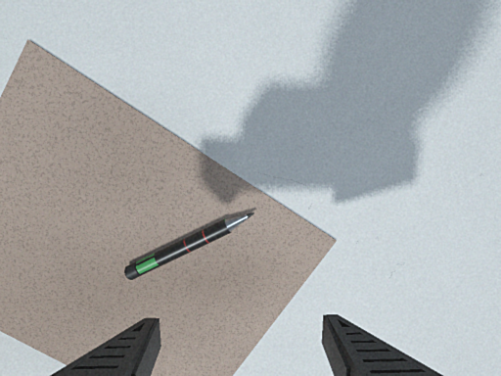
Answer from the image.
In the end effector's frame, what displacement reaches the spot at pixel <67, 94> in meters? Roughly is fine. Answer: 0.12 meters left, 0.11 meters up, 0.10 meters forward
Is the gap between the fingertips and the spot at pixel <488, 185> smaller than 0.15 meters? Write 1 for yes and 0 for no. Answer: 0
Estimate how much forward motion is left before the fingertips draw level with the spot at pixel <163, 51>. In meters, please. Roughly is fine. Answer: 0.10 meters
